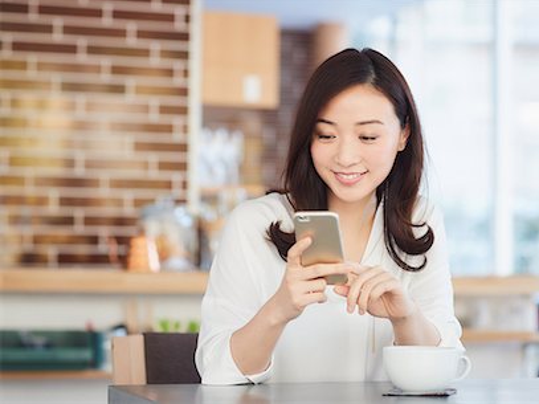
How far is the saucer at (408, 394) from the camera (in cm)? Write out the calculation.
Edge pixels: (384, 392), (456, 392)
True span ≈ 8.8 cm
Apparent span = 456 - 384 = 72 px
Focal length ≈ 1690 px
Distance from the camera = focal length * true span / apparent span = 1690 * 8.8 / 72 = 206.6 cm
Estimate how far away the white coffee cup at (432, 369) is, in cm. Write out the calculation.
Edge pixels: (383, 364), (471, 366)
True span ≈ 10.7 cm
Apparent span = sqrt((471 - 383)^2 + (366 - 364)^2) = 88 px
Distance from the camera = focal length * true span / apparent span = 1690 * 10.7 / 88 = 205.5 cm
